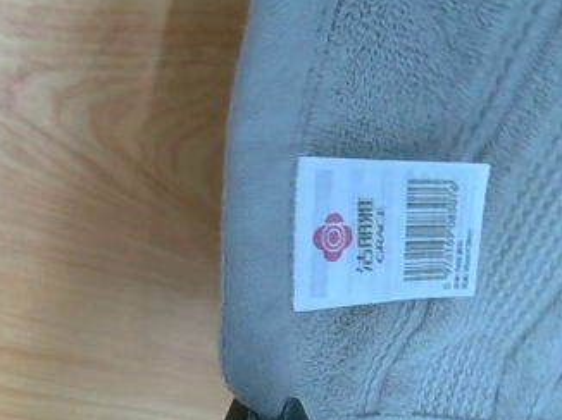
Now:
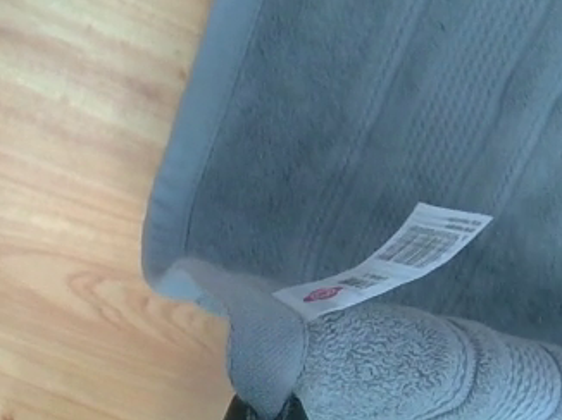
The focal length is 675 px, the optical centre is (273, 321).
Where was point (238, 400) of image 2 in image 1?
on the gripper
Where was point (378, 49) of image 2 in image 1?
out of view
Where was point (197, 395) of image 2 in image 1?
[99, 277]
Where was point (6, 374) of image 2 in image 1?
out of view
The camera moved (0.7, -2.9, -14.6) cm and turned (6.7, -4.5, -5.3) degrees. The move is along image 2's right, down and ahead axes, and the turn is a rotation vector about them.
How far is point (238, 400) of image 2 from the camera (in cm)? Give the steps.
Match in image 1: it moves with the camera, so can't triangulate
Estimated depth: about 13.9 cm
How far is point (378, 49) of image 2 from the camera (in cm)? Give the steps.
Match in image 1: out of view, so can't triangulate
Estimated depth: about 24.2 cm
